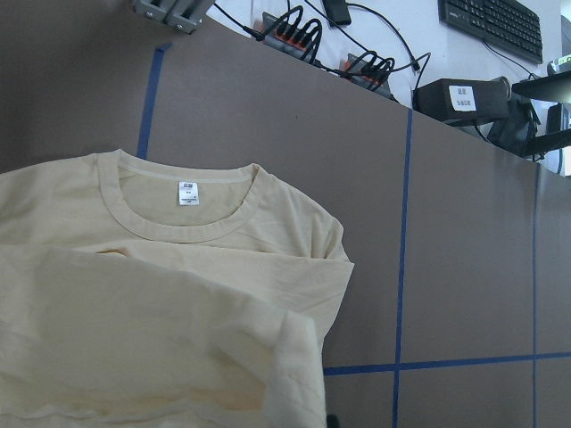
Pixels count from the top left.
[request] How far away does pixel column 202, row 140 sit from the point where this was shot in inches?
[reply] 18.3
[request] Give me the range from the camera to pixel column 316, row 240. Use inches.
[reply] 21.2
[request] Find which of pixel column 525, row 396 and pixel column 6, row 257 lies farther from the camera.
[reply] pixel column 525, row 396
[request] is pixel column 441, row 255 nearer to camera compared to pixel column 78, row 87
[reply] Nope.
